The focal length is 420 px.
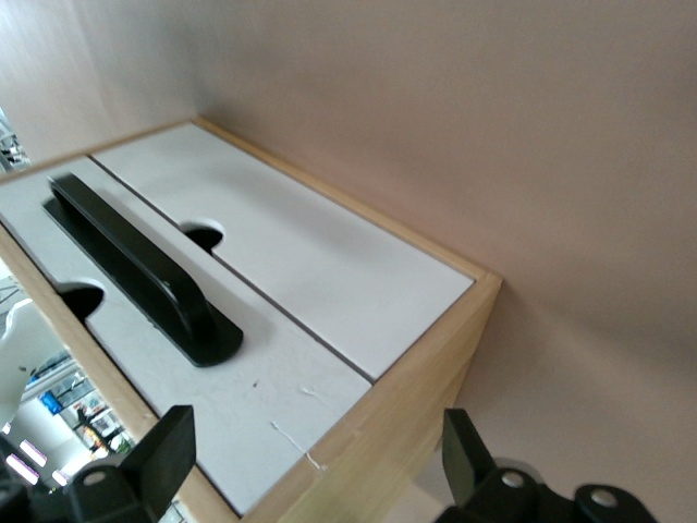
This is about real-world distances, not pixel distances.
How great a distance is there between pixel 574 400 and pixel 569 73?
0.651ft

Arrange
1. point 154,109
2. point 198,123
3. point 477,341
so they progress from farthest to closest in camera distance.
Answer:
point 154,109 > point 198,123 > point 477,341

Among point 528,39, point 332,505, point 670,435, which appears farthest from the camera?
point 670,435

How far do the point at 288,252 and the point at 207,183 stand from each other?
0.338ft

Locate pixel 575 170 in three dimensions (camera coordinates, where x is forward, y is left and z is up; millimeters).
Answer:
(199, -107, 44)

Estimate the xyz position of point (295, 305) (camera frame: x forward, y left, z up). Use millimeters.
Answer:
(232, 30, -23)

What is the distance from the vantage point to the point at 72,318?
0.22m

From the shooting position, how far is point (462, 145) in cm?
23.3

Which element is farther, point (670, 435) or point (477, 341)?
point (477, 341)

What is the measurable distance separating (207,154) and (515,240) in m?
0.25

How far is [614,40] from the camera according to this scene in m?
0.17

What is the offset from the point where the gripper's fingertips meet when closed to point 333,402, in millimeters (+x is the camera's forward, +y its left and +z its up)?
(27, -3, -3)

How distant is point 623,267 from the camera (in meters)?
0.21

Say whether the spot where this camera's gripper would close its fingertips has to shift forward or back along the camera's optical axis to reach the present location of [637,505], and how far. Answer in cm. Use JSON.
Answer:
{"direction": "back", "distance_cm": 7.0}

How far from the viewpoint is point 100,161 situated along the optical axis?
1.101 feet

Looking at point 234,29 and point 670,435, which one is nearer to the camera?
point 670,435

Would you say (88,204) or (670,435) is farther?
(88,204)

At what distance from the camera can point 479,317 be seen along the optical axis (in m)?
0.26

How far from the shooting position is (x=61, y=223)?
27.7cm

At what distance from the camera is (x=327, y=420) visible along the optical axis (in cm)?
18.4

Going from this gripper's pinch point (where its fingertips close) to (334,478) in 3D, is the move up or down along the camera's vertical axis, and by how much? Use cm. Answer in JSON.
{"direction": "down", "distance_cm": 3.6}

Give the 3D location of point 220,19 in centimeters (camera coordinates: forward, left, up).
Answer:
(31.9, 10.0, 18.6)

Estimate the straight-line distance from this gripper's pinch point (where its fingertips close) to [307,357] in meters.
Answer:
0.05

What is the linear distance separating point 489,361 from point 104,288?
257 millimetres

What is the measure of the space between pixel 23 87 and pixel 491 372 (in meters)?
0.98

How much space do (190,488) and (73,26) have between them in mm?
585

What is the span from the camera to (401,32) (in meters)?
0.22
